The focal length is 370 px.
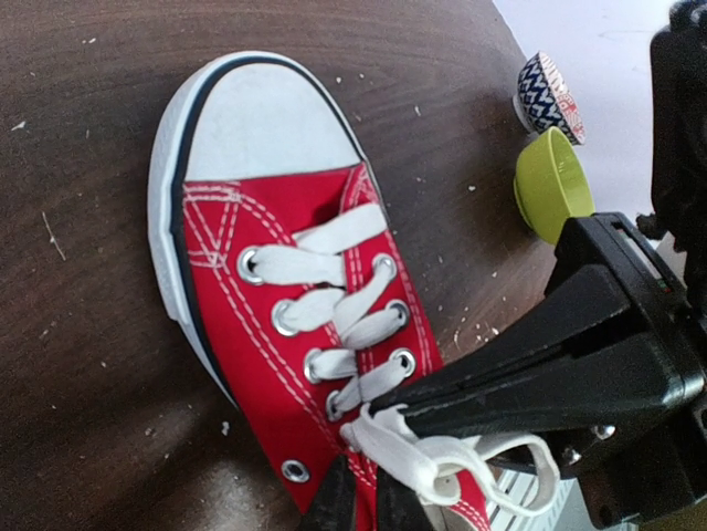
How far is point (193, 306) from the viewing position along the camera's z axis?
93 millimetres

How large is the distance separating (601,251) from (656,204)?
0.032 m

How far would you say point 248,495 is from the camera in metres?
0.119

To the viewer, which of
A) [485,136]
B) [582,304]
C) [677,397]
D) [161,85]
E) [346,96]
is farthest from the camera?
[485,136]

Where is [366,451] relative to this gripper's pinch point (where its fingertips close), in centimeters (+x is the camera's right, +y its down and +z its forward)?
(0.0, -0.9, -0.5)

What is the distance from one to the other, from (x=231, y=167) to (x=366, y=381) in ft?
0.246

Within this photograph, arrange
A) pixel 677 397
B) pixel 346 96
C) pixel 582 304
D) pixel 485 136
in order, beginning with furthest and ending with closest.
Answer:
pixel 485 136
pixel 346 96
pixel 582 304
pixel 677 397

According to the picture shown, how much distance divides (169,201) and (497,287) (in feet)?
0.740

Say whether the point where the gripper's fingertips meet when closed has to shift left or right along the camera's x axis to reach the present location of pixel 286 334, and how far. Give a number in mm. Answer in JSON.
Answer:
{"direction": "left", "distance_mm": 21}

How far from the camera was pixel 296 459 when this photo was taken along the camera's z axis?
94mm

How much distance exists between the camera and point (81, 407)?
89 millimetres

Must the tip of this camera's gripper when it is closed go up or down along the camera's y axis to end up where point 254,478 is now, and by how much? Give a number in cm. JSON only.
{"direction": "down", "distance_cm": 2.3}

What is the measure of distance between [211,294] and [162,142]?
0.046 m

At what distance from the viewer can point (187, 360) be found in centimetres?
11.6

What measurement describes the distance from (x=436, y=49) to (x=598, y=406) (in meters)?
0.306

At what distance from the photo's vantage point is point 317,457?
0.095 meters

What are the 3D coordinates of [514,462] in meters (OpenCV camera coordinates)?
(0.049, 0.060, 0.104)

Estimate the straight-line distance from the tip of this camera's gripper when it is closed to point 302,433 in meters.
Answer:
0.021

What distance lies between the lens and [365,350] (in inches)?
4.58

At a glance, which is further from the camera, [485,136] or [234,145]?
[485,136]

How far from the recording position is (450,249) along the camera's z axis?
0.225 m

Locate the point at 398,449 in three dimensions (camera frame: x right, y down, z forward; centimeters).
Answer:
(0.8, 4.1, 8.2)

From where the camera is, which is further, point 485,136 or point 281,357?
point 485,136

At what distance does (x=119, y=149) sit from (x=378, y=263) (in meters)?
0.102

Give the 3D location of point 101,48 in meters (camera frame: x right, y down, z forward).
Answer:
(-0.106, -0.092, 0.105)

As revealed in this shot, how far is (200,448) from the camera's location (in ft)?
0.368

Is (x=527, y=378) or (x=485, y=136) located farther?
(x=485, y=136)
